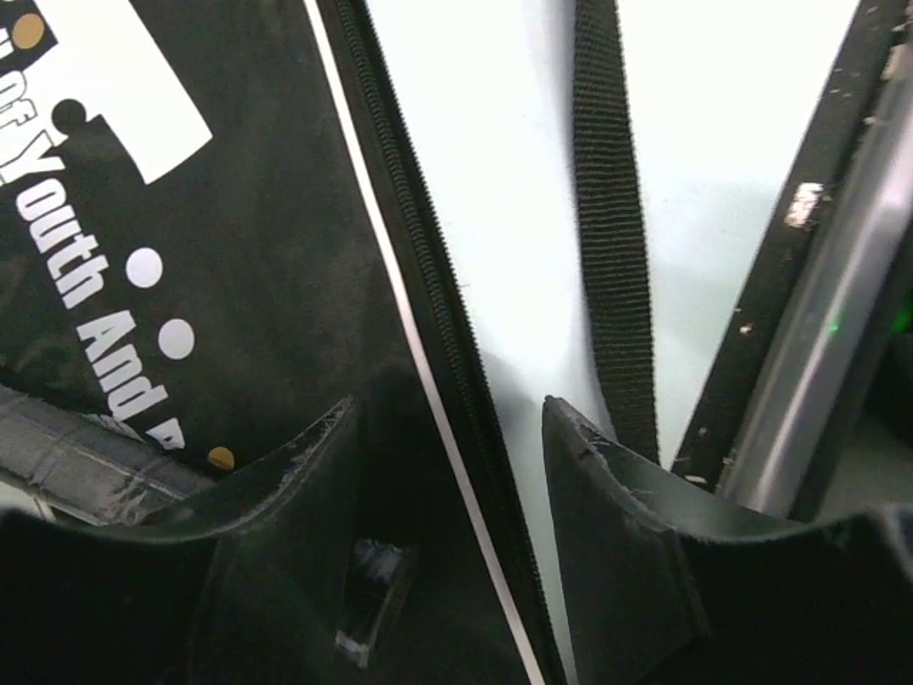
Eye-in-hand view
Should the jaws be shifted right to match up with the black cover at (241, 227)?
No
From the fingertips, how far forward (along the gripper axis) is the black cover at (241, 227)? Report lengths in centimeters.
About 5.2 cm
